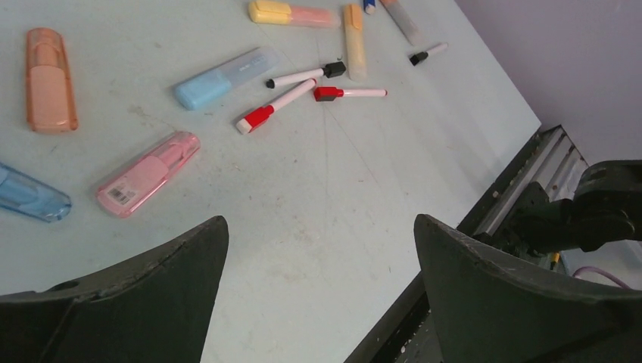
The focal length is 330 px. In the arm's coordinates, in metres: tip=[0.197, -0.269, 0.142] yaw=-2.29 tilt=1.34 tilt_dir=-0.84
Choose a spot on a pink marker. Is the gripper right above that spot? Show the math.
Pink marker: at (126, 192)
Spot straight below the gripper: (241, 267)
Offset right in the image ≈ -0.089 m
Offset up in the image ≈ 0.041 m
Image right, in the arm's axes = (cos(yaw), sin(yaw)) = (cos(-2.29), sin(-2.29)) = (-0.659, -0.752)
Image up, in the arm's axes = (-sin(yaw), cos(yaw)) = (0.752, -0.659)
Move = offset right × image right + offset up × image up = -0.089 × (-0.659, -0.752) + 0.041 × (0.752, -0.659) = (0.089, 0.040) m
New position = tip + move = (0.197, -0.269) + (0.089, 0.040) = (0.286, -0.229) m
Length of the move = √(0.089² + 0.040²) = 0.098 m
Lined up (within 0.02 m)? 0.098 ≥ 0.02, so no
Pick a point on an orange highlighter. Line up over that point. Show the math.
Orange highlighter: at (52, 119)
Spot straight below the gripper: (241, 267)
Offset right in the image ≈ -0.142 m
Offset up in the image ≈ 0.085 m
Image right, in the arm's axes = (cos(yaw), sin(yaw)) = (cos(-2.29), sin(-2.29)) = (-0.659, -0.752)
Image up, in the arm's axes = (-sin(yaw), cos(yaw)) = (0.752, -0.659)
Move = offset right × image right + offset up × image up = -0.142 × (-0.659, -0.752) + 0.085 × (0.752, -0.659) = (0.157, 0.051) m
New position = tip + move = (0.197, -0.269) + (0.157, 0.051) = (0.354, -0.218) m
Length of the move = √(0.157² + 0.051²) = 0.165 m
Already lined up (within 0.02 m)? 0.165 ≥ 0.02, so no
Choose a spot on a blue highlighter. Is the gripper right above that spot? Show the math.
Blue highlighter: at (197, 91)
Spot straight below the gripper: (241, 267)
Offset right in the image ≈ -0.057 m
Offset up in the image ≈ 0.138 m
Image right, in the arm's axes = (cos(yaw), sin(yaw)) = (cos(-2.29), sin(-2.29)) = (-0.659, -0.752)
Image up, in the arm's axes = (-sin(yaw), cos(yaw)) = (0.752, -0.659)
Move = offset right × image right + offset up × image up = -0.057 × (-0.659, -0.752) + 0.138 × (0.752, -0.659) = (0.141, -0.048) m
New position = tip + move = (0.197, -0.269) + (0.141, -0.048) = (0.338, -0.317) m
Length of the move = √(0.141² + (-0.048)²) = 0.149 m
Lined up (within 0.02 m)? 0.149 ≥ 0.02, so no
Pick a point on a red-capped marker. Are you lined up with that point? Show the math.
Red-capped marker: at (326, 94)
Spot straight below the gripper: (241, 267)
Offset right in the image ≈ 0.070 m
Offset up in the image ≈ 0.187 m
Image right, in the arm's axes = (cos(yaw), sin(yaw)) = (cos(-2.29), sin(-2.29)) = (-0.659, -0.752)
Image up, in the arm's axes = (-sin(yaw), cos(yaw)) = (0.752, -0.659)
Move = offset right × image right + offset up × image up = 0.070 × (-0.659, -0.752) + 0.187 × (0.752, -0.659) = (0.094, -0.176) m
New position = tip + move = (0.197, -0.269) + (0.094, -0.176) = (0.291, -0.445) m
Length of the move = √(0.094² + (-0.176)²) = 0.200 m
Lined up (within 0.02 m)? 0.200 ≥ 0.02, so no
